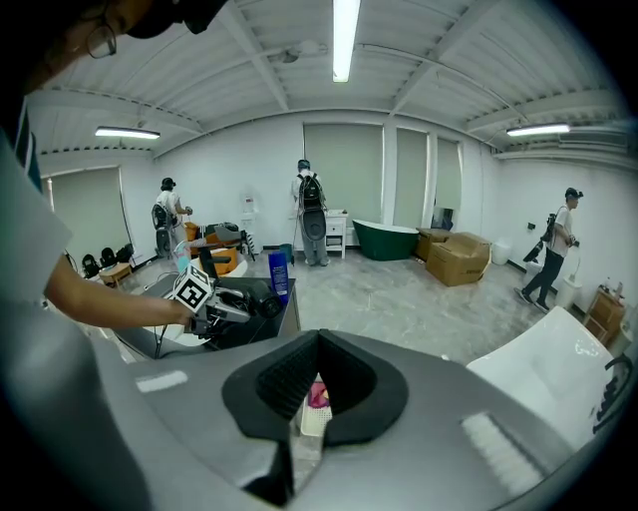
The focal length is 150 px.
1. Of the spot at pixel column 196, row 216 and the spot at pixel column 299, row 156, which lies nearer to the camera?
spot at pixel column 299, row 156
2. What depth does the camera see the spot at pixel column 388, row 180 at? Give it in meters. Number only.
2.91
3. From the camera, how far is the spot at pixel column 328, row 249? Give it in meters. Number only.
2.98
4. Tell me the distance between the camera and the spot at pixel column 414, row 218. Give it in meters. Number only.
3.31
